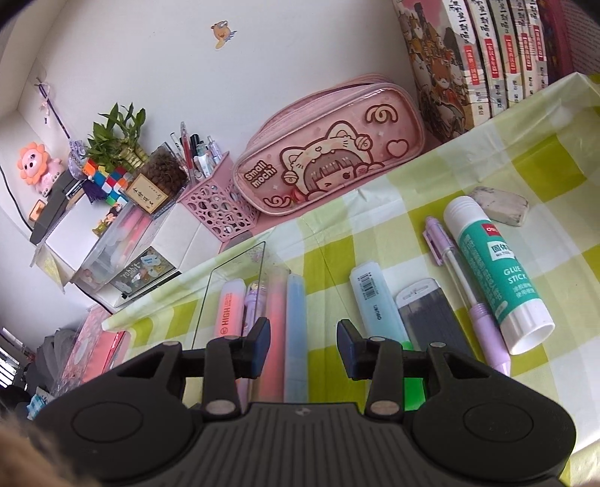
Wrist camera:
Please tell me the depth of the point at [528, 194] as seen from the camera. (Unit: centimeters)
It's roughly 16.3 cm from the lens.
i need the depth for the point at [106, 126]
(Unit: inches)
It's 11.9 in away.
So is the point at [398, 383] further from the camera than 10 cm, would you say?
no
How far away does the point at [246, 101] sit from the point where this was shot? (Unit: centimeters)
About 32.6 cm.
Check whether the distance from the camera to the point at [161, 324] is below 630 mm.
yes
